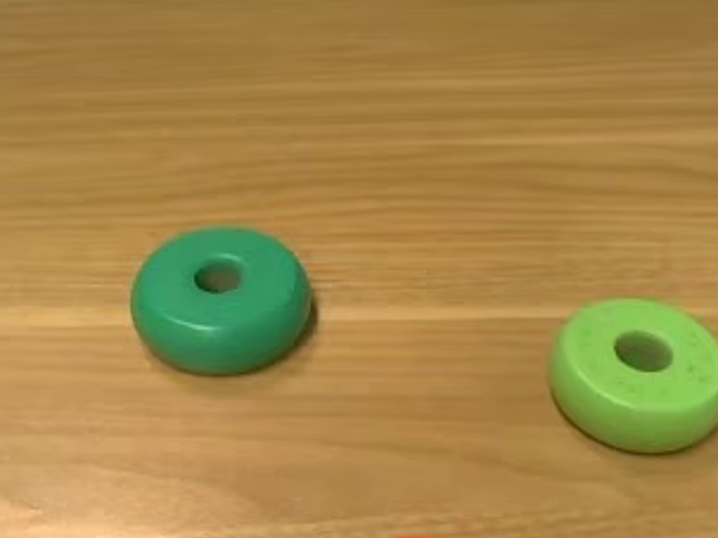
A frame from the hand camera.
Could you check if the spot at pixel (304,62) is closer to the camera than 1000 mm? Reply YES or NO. YES
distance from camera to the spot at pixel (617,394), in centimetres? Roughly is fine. 26 cm.
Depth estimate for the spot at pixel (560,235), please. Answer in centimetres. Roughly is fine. Depth: 35 cm.
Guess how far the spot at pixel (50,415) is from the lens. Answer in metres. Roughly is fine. Approximately 0.28 m.
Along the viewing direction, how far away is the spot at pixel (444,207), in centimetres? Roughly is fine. The spot at pixel (444,207) sits about 36 cm away.
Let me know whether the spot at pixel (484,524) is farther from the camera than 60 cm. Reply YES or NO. NO
